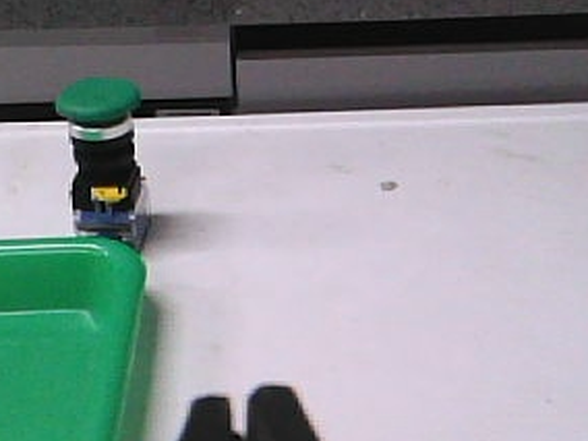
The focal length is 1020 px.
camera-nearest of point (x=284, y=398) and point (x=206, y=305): Point (x=284, y=398).
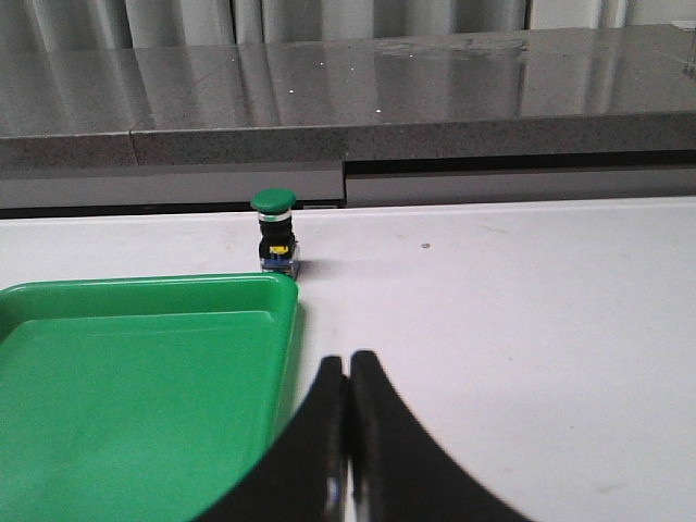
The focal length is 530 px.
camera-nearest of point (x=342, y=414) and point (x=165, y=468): Point (x=342, y=414).
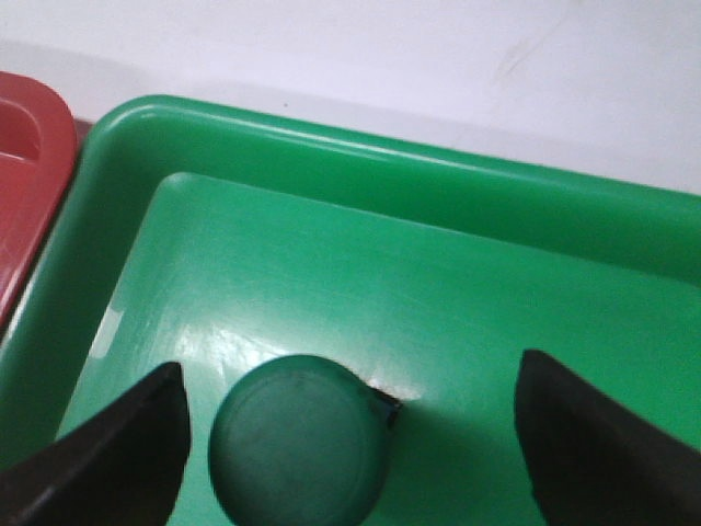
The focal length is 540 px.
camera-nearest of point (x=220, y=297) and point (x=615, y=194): Point (x=615, y=194).
